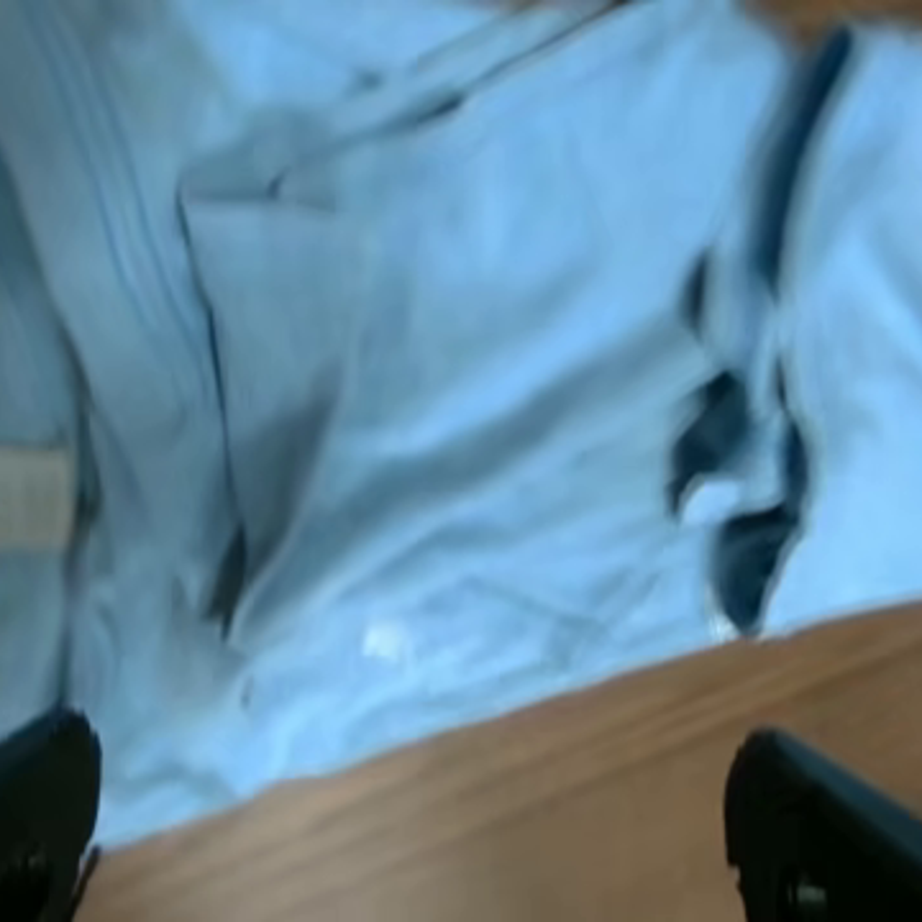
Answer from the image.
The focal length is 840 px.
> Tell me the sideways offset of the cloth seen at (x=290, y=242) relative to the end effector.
Around 3.2 centimeters left.
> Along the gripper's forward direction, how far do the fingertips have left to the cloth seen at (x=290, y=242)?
Approximately 14.0 centimeters.
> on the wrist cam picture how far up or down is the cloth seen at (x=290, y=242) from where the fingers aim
A correction of 3.0 centimeters up.
